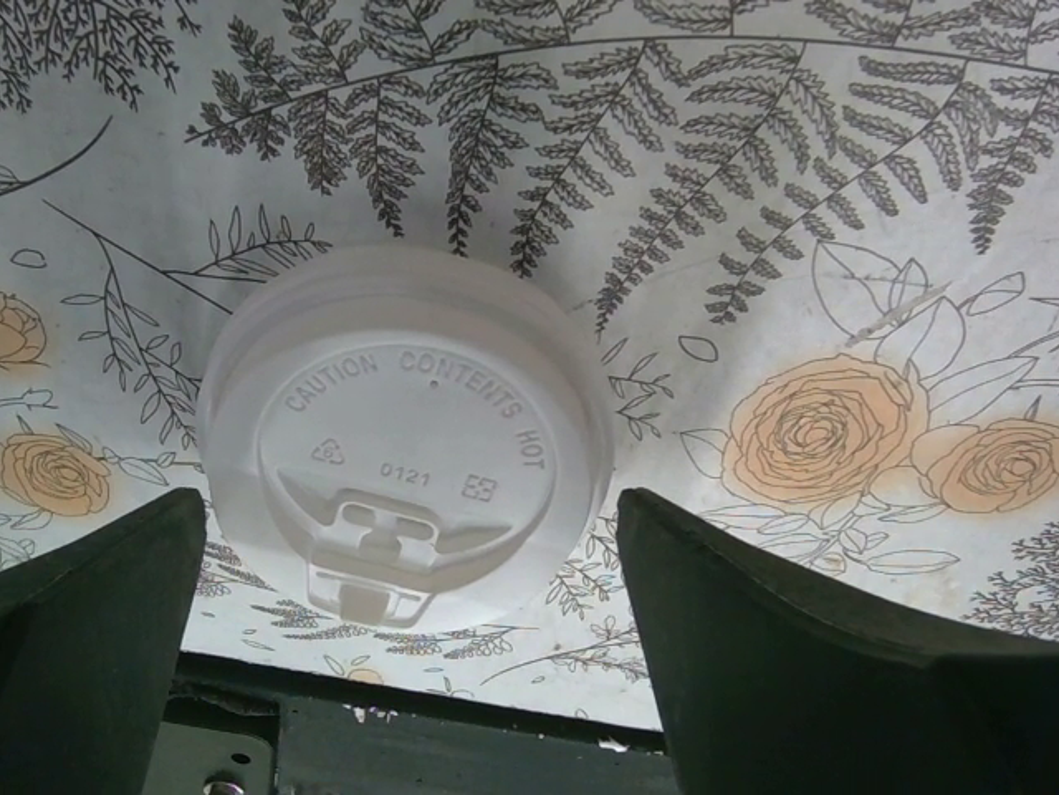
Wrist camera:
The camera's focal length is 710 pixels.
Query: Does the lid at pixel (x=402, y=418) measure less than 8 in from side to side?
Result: yes
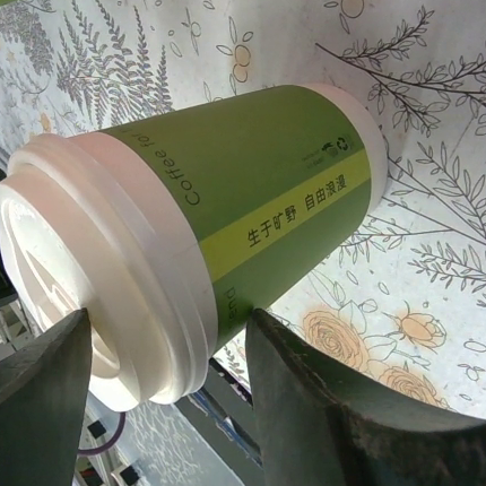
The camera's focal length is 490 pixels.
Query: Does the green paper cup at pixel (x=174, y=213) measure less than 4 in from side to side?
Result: yes
